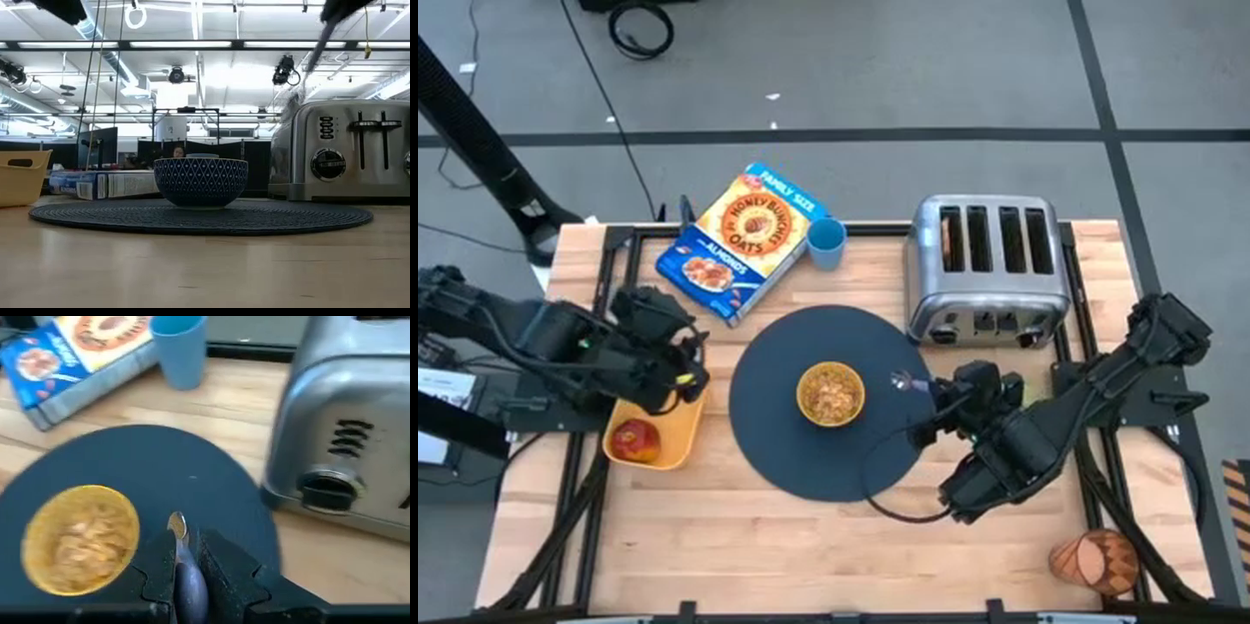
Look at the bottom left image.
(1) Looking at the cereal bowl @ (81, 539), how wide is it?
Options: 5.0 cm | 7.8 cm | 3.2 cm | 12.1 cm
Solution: 12.1 cm
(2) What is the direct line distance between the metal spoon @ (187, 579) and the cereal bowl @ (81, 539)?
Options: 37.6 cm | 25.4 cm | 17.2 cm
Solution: 25.4 cm
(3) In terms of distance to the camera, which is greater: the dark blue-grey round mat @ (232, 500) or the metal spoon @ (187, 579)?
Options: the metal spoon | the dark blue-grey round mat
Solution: the dark blue-grey round mat
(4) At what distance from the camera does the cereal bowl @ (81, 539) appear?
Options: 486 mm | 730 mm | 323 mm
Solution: 323 mm
